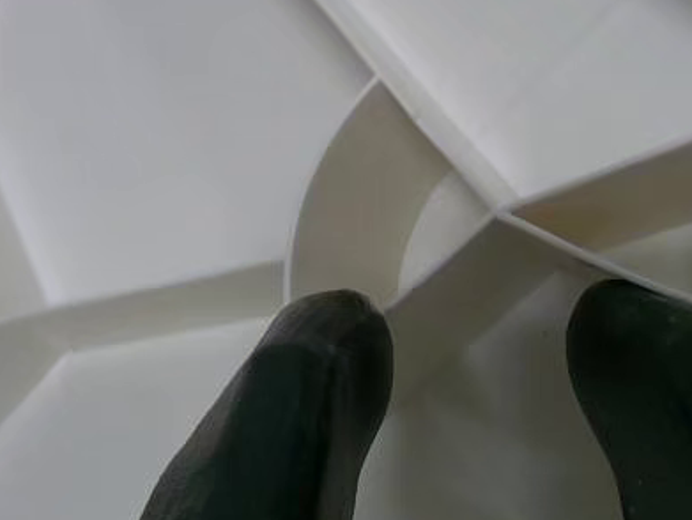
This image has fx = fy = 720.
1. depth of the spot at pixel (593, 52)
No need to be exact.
Close to 12 cm.
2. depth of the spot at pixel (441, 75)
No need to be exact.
Close to 13 cm.
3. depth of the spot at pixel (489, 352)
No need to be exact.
Close to 12 cm.
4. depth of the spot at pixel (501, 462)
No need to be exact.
Close to 11 cm.
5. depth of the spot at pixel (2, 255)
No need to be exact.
Close to 19 cm.
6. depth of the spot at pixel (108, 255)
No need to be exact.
Close to 17 cm.
